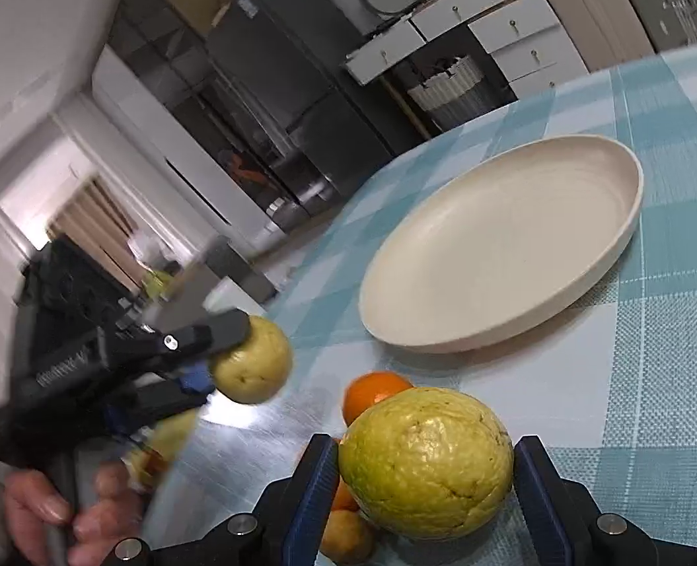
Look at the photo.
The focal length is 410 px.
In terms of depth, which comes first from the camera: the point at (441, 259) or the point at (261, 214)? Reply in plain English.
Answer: I'd say the point at (441, 259).
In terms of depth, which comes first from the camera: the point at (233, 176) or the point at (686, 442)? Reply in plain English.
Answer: I'd say the point at (686, 442).
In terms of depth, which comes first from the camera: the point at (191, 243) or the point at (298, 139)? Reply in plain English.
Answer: I'd say the point at (298, 139).
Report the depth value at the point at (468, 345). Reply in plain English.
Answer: Approximately 0.18 m.
